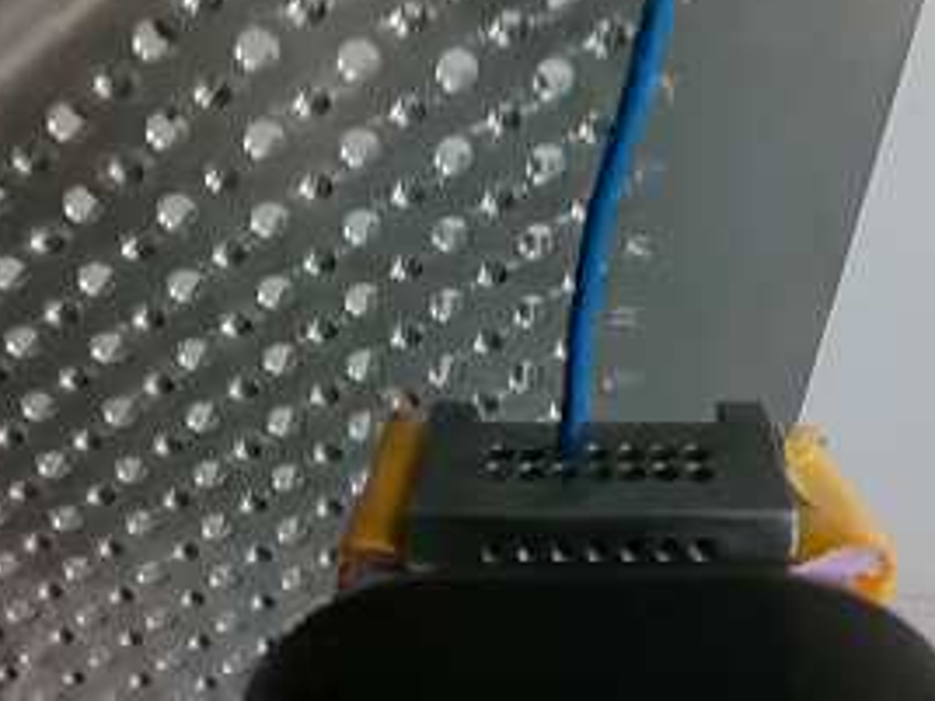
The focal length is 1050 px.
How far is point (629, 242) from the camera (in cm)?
24.0
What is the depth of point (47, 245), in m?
0.238
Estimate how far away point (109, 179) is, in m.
0.229
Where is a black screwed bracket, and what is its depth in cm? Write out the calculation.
Pixel: (671, 500)
Opposite edges: (413, 488), (786, 488)
Size in the image = 786 - 413 = 373 px
Actual size ~ 4.0 cm
Depth = focal length * actual size / size in the image = 1050 * 4.0 / 373 = 11.3 cm
